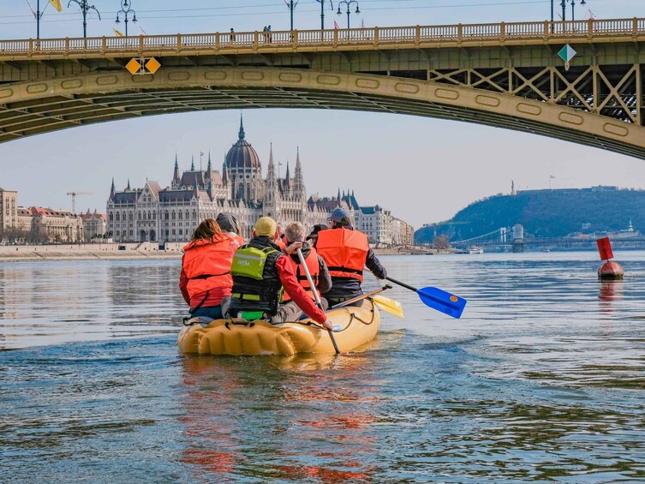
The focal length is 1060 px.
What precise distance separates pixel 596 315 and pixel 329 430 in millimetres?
11391

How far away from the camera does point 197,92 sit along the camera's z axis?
49.3 meters

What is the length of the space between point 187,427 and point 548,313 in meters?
12.0

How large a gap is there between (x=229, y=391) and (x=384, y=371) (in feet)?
6.37

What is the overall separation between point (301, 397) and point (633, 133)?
35.0 metres

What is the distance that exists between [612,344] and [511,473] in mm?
7122

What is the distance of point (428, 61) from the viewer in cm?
4407

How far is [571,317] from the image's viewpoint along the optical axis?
17.4m

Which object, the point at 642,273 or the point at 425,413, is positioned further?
the point at 642,273

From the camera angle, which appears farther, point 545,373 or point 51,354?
point 51,354

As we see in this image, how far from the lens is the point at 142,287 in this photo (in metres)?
34.9

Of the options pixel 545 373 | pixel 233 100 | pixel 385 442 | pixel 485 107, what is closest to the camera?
pixel 385 442

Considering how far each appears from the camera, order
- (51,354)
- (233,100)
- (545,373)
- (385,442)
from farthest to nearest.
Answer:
(233,100), (51,354), (545,373), (385,442)

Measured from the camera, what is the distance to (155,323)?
56.9 ft

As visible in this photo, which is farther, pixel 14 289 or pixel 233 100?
pixel 233 100

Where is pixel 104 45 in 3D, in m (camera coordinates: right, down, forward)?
(-9.42, -8.46, 45.66)

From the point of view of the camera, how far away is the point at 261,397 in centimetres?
874

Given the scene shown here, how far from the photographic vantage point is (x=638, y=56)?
136ft

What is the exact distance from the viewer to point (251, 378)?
32.6 feet

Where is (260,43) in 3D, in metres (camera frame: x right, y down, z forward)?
(-2.59, -8.35, 44.41)

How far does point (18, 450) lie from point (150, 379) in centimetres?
334

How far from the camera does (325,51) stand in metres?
44.2

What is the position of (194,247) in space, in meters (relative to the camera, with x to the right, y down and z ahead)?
(-1.50, 0.06, 12.43)
